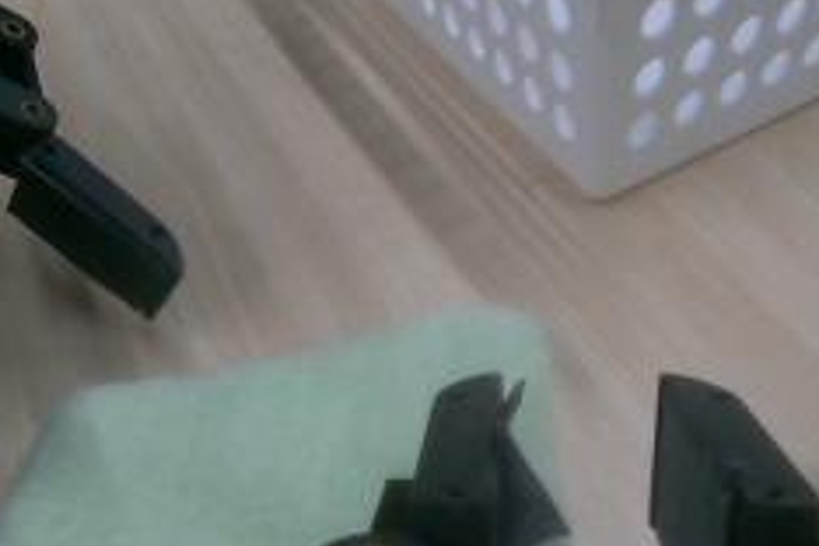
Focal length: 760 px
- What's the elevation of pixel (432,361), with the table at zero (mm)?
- around 18 mm
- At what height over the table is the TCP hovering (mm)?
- around 53 mm
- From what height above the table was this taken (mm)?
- around 151 mm
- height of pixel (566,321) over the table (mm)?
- around 0 mm
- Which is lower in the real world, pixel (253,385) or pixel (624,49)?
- pixel (253,385)
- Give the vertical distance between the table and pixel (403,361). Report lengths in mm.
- around 18 mm
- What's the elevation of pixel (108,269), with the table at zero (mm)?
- around 23 mm
